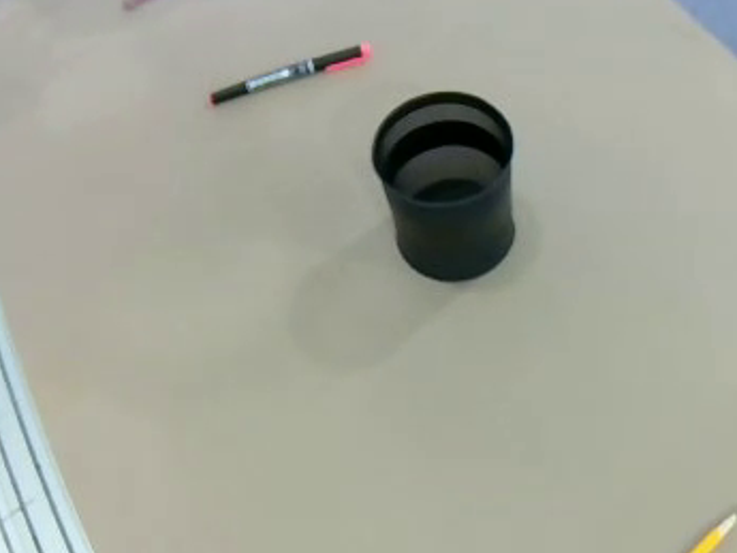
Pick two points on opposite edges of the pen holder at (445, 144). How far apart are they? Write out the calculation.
Physical size ≈ 12.2 cm
Opposite edges: (440, 92), (445, 280)
Size in pixels = √((445 - 440)² + (280 - 92)²) = 188 px
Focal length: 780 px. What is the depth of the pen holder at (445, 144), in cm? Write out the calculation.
Distance = focal length × physical size / size in pixels = 780 × 12.2 / 188 = 50.6 cm
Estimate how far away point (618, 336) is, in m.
0.497
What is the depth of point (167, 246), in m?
0.540
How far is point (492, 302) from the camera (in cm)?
51.1
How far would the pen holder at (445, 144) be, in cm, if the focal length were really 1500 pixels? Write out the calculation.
Distance = focal length × physical size / size in pixels = 1500 × 12.2 / 188 = 97.3 cm
